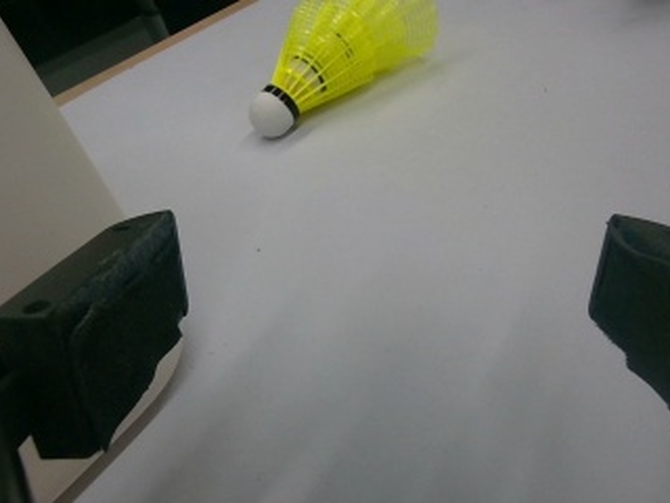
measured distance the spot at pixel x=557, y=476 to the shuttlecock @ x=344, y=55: 9.8 inches
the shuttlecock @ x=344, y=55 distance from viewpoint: 11.0 inches
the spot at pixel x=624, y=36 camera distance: 11.6 inches
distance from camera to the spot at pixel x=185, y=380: 6.7 inches
